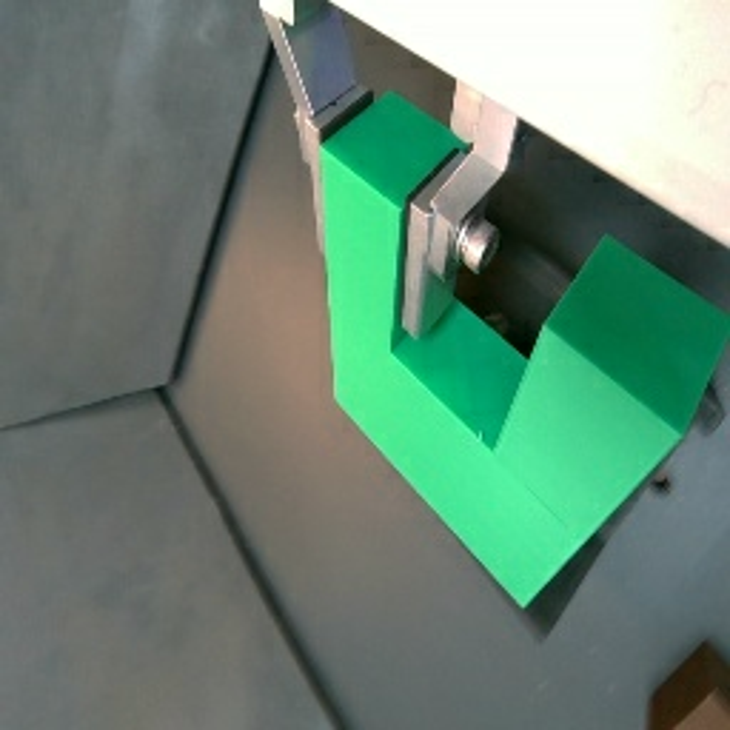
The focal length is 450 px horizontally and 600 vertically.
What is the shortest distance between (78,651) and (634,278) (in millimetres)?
351

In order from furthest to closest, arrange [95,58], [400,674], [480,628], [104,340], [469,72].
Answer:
[104,340] > [95,58] > [400,674] > [480,628] > [469,72]

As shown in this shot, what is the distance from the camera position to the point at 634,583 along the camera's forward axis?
0.578 ft

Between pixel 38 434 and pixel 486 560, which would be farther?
pixel 38 434

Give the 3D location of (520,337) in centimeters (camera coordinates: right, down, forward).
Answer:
(6.9, -0.8, 18.6)

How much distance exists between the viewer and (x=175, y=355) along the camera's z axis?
13.60 inches

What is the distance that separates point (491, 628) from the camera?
0.212 metres

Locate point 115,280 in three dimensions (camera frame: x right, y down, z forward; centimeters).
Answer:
(-17.6, -4.6, 32.3)

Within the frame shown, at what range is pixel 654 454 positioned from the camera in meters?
0.090

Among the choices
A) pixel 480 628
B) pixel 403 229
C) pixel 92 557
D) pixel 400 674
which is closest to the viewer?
pixel 403 229

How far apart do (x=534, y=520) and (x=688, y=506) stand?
0.081 m

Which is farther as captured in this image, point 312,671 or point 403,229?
point 312,671

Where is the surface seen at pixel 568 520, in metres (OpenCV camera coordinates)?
(0.057, 0.031, 0.118)

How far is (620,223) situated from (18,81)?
344 mm

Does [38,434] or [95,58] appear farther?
[38,434]

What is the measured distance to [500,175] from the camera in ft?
0.360

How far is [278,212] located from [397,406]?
0.539 feet

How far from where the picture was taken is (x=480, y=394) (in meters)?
0.140

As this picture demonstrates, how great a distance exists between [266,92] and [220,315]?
0.119 meters

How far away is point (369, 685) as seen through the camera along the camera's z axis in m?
0.258

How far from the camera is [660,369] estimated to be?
9.1cm

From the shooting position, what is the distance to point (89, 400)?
358mm

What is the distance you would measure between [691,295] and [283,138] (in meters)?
0.236
